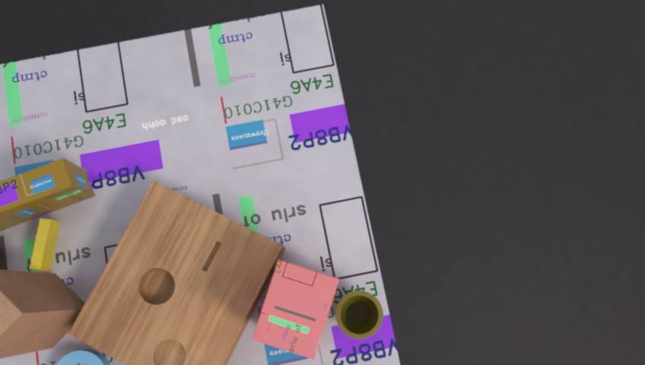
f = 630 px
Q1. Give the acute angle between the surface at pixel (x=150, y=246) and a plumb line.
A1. 90 deg

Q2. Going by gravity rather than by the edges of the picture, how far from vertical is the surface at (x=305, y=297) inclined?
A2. 90 deg

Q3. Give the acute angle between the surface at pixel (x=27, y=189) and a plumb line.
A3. 90 deg

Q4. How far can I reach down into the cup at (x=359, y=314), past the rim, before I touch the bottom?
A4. 2.0 inches

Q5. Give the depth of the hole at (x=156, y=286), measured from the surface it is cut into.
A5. 0.8 inches

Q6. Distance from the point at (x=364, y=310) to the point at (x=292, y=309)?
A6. 5.9 inches

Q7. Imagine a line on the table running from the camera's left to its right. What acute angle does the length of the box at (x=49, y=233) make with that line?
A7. 83 deg

